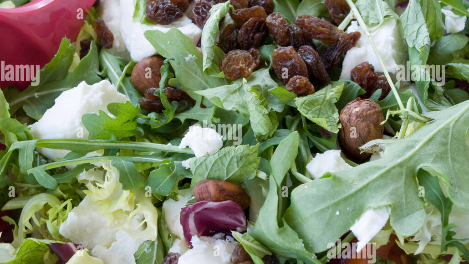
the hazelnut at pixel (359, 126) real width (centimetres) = 1.3
